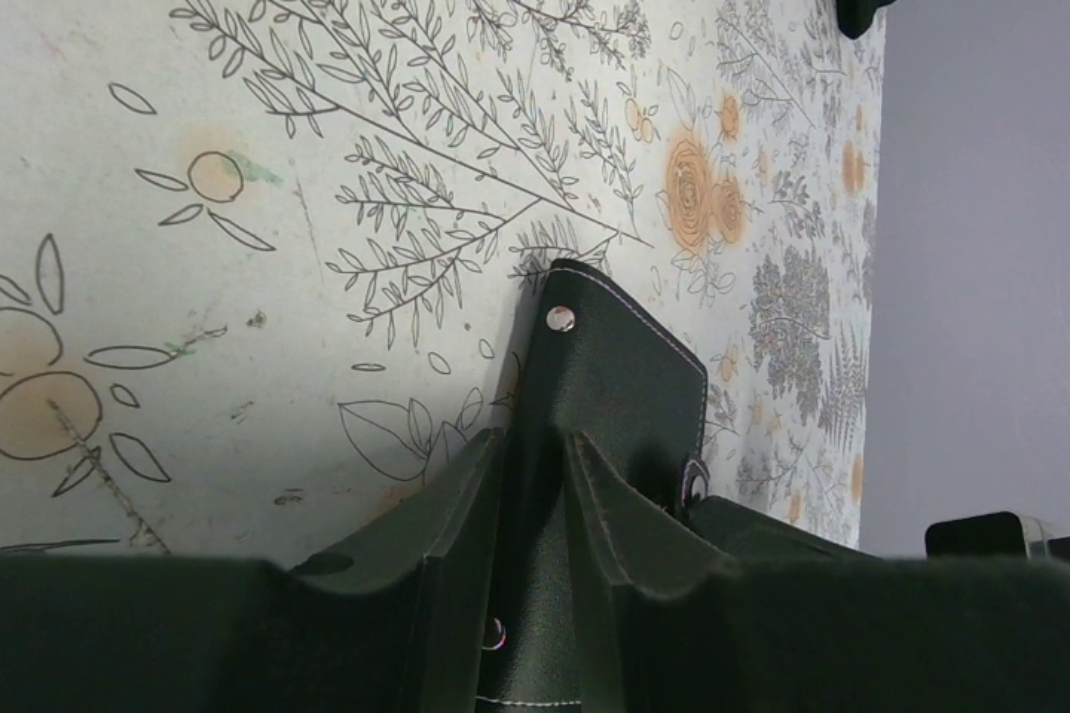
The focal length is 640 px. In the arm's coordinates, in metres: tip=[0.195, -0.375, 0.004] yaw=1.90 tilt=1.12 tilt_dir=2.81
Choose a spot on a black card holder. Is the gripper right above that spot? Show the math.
Black card holder: at (613, 386)
Where the gripper would land: (530, 443)
Error right in the image ≈ 0.028 m
Error up in the image ≈ 0.011 m
Image right, in the arm's axes = (cos(yaw), sin(yaw)) = (cos(1.90), sin(1.90)) = (-0.323, 0.946)
Image up, in the arm's axes = (-sin(yaw), cos(yaw)) = (-0.946, -0.323)
Move = error right × image right + error up × image up = 0.028 × (-0.323, 0.946) + 0.011 × (-0.946, -0.323) = (-0.019, 0.023) m
Goal = tip + move = (0.195, -0.375) + (-0.019, 0.023) = (0.176, -0.352) m
Distance to move = √((-0.019)² + 0.023²) = 0.030 m
Lined up (within 0.02 m)? 0.030 ≥ 0.02, so no
